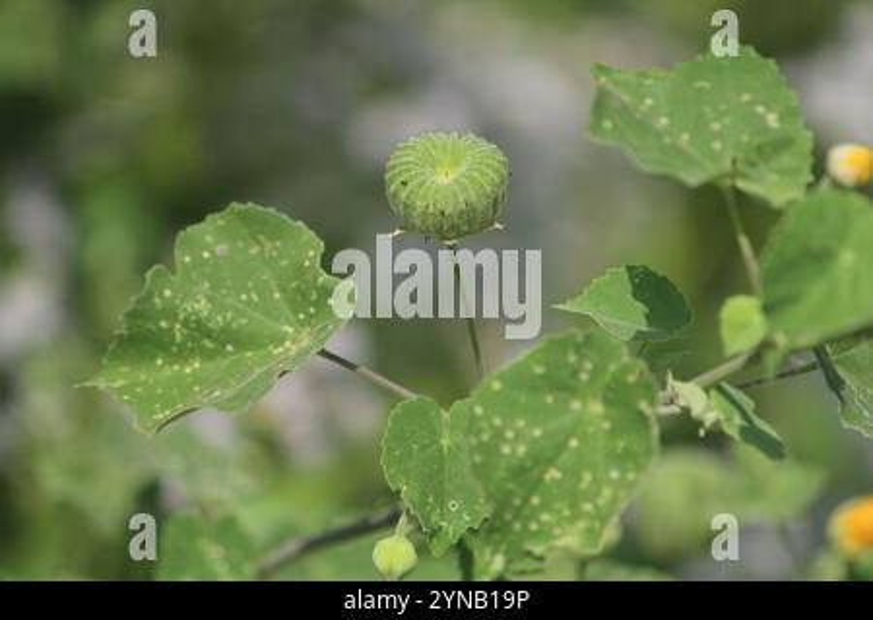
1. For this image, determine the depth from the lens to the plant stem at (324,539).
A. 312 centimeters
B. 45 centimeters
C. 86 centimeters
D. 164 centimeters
B
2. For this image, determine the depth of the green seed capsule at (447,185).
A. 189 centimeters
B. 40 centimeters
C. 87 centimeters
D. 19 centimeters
B
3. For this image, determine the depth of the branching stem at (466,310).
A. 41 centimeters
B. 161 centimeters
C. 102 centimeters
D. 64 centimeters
A
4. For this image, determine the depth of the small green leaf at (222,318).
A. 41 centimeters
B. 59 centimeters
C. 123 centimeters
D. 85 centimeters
A
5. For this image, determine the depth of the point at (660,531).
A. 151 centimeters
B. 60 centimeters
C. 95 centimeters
B
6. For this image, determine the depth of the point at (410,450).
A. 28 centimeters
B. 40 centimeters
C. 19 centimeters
B
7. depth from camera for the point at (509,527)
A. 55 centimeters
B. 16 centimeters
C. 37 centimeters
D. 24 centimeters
C
